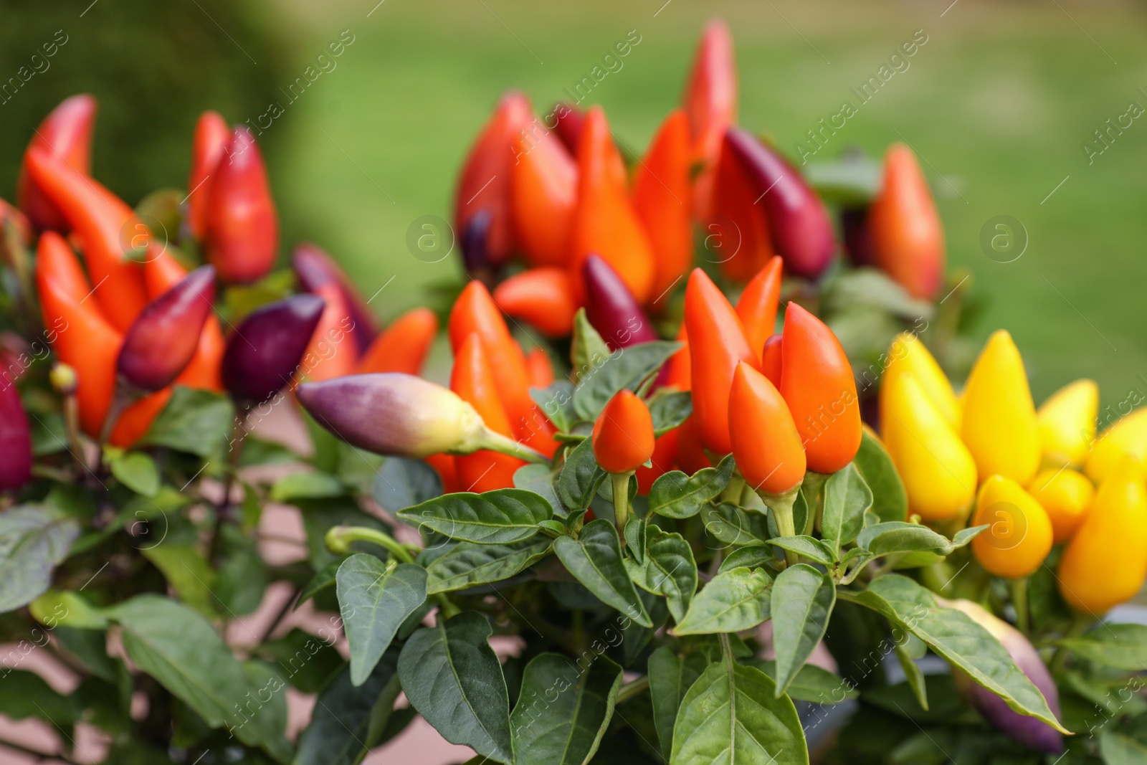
Determine whether the orange chili pepper at column 608, row 214 is narrower than 3 centimeters.
[1] Yes
[2] No
1
How wide is the yellow chili pepper at column 1001, row 413, for grasping purposes?
1.2 centimeters.
Hey, how wide's the ripening chili pepper at column 401, row 418?
1.3 centimeters.
